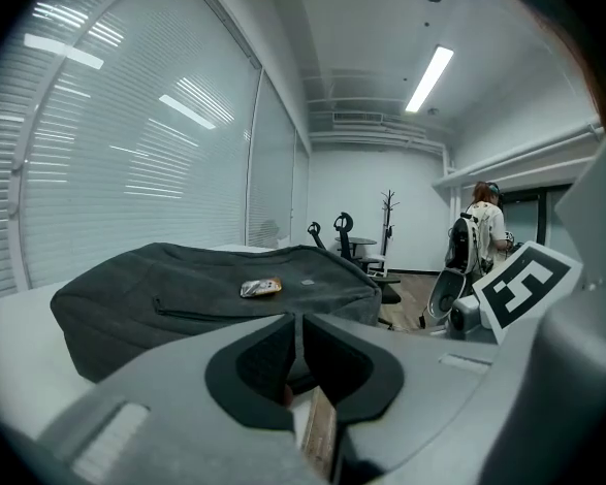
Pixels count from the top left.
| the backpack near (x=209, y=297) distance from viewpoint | 0.2 m. |
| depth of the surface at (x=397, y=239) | 3.0 m. |
